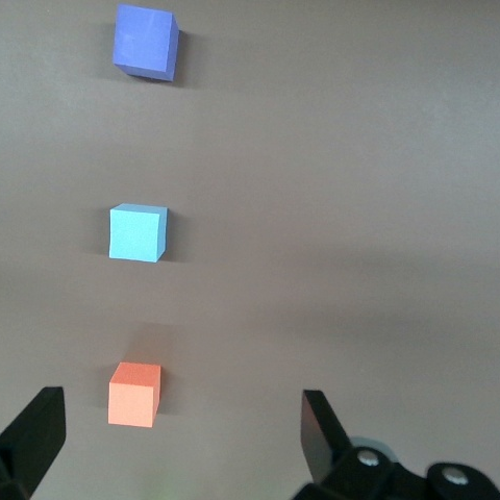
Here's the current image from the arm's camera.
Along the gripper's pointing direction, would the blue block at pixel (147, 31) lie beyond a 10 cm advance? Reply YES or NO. YES
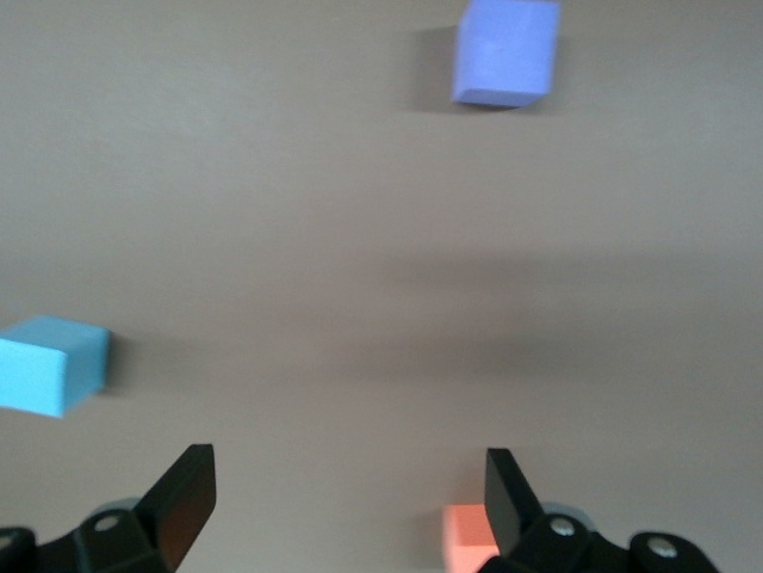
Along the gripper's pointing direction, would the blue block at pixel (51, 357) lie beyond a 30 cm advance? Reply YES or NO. NO
